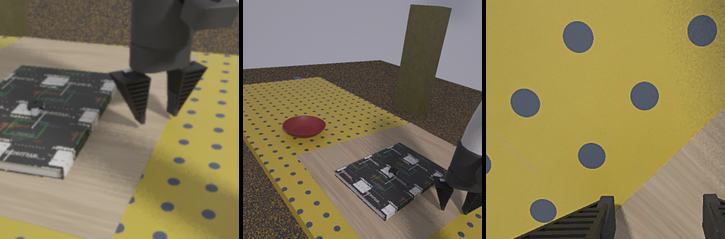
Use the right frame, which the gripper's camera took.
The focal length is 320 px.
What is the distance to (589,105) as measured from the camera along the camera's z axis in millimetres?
140

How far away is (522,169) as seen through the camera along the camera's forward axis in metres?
0.150

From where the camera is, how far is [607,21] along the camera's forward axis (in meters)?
0.133

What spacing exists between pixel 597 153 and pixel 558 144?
17 mm

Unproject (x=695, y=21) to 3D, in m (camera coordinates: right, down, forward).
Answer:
(0.037, -0.040, 0.128)

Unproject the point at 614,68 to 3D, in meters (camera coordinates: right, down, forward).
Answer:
(0.004, -0.021, 0.136)

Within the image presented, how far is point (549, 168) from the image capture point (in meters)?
0.148

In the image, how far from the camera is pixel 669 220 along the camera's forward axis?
14.6 cm

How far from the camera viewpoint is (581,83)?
0.139 metres

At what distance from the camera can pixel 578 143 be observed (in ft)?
0.473

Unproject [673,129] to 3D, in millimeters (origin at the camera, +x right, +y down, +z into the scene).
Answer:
(30, 4, 138)

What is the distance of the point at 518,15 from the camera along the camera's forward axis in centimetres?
13.7

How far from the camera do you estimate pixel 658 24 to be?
13.1 centimetres
